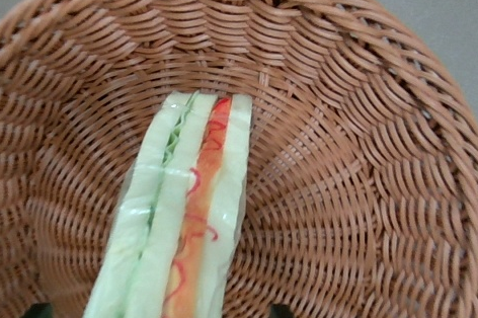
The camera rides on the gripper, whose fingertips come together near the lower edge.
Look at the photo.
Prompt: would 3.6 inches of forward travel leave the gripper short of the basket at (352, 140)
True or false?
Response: False.

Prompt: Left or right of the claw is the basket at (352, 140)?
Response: Right.

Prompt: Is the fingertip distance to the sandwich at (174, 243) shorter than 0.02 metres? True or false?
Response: False.

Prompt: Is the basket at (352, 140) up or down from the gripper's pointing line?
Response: Up.

